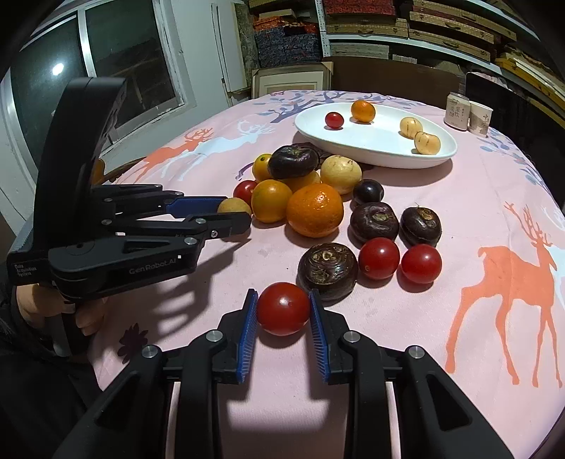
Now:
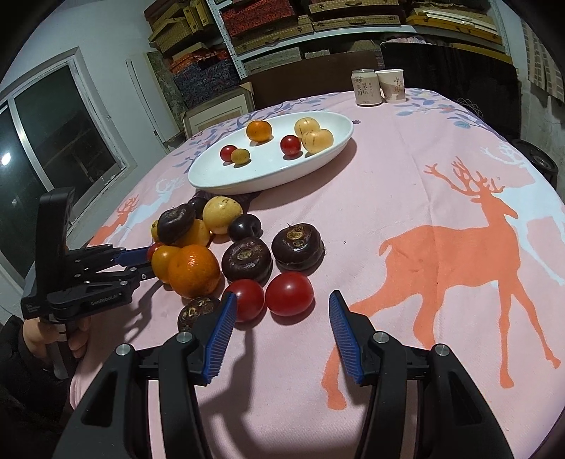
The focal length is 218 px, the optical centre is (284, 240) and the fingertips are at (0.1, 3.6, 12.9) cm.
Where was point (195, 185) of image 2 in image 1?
[308, 134]
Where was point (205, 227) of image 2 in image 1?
[321, 181]
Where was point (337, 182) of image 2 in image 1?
[441, 186]
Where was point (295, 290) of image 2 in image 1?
[430, 261]
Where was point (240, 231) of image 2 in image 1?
[370, 194]
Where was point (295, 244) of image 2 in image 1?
[428, 224]
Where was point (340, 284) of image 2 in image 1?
[453, 269]
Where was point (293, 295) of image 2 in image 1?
[428, 265]
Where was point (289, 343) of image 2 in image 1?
[418, 309]
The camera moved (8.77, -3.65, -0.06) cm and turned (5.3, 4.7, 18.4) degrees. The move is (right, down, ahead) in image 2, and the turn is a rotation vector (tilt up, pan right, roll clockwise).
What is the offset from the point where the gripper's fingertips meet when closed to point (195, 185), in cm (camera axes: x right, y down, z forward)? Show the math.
Match in image 1: (308, 134)
Lens distortion: too large to triangulate
Depth by eye ≈ 25.3 cm
Right of the camera ≈ -11.3 cm
Down from the camera ≈ -6.9 cm
Offset = (right, down, depth) - fingertips = (-11.3, -6.9, 25.3) - (0.1, 3.6, 12.9) = (-11.4, -10.5, 12.4) cm
Between the fingers? no
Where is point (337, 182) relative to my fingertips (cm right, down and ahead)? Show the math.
Match in image 1: (441, 186)
Lens distortion: too large to triangulate
Depth by eye ≈ 22.9 cm
Right of the camera ≈ 5.8 cm
Down from the camera ≈ -6.4 cm
Offset = (right, down, depth) - fingertips = (5.8, -6.4, 22.9) - (0.1, 3.6, 12.9) = (5.7, -10.0, 10.0) cm
Between the fingers? no
